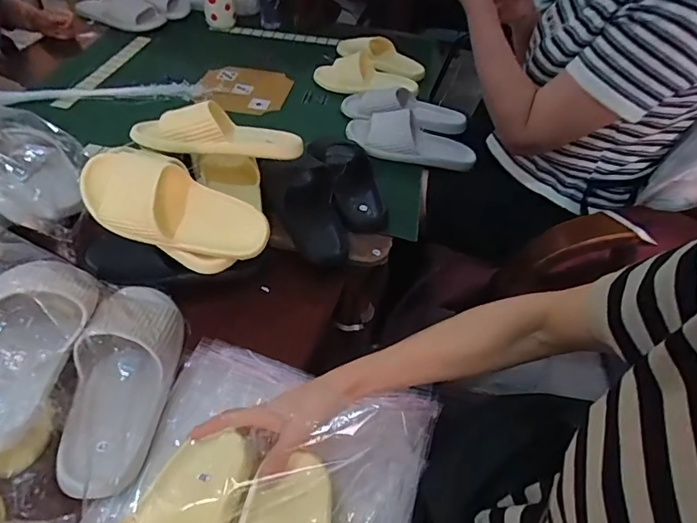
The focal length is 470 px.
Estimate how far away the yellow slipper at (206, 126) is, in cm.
70.1
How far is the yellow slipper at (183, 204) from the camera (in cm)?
62.5
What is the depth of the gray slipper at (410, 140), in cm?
94.3
